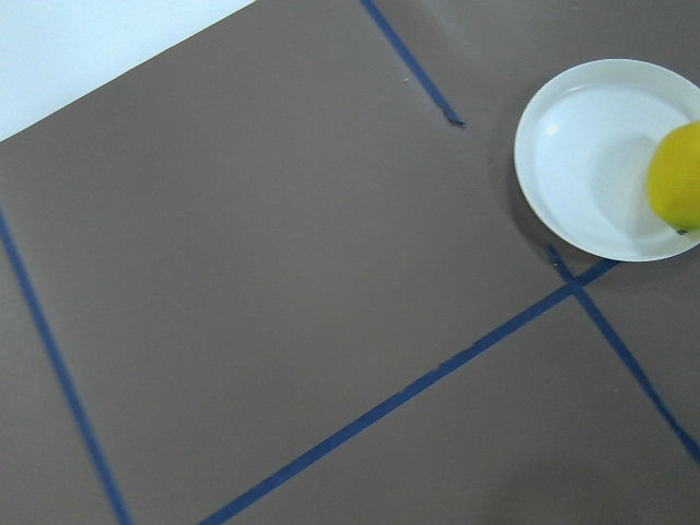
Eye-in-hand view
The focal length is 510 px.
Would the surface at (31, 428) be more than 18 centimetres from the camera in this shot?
yes

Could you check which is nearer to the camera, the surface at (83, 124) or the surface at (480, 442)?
the surface at (480, 442)

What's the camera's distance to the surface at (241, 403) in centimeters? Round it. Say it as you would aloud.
forty-two centimetres

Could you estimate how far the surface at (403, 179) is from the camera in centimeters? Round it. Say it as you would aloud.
forty-six centimetres

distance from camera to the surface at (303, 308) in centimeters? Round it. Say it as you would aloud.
forty-three centimetres

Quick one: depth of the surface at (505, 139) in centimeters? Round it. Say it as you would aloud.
forty-six centimetres

